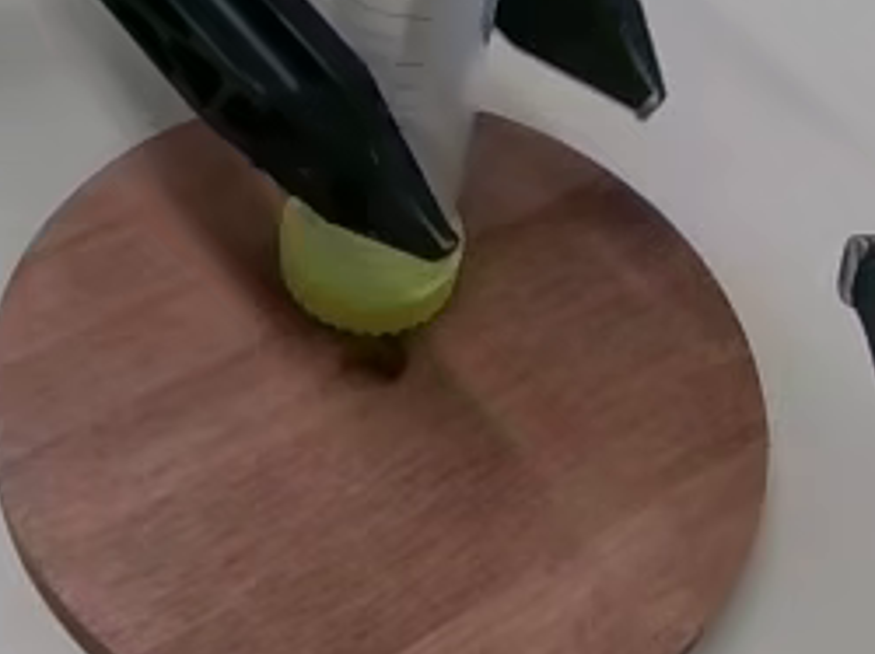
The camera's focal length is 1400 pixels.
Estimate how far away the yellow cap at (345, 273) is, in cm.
25.2
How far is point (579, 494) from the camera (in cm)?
23.7
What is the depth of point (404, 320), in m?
0.255
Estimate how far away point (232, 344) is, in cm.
25.9
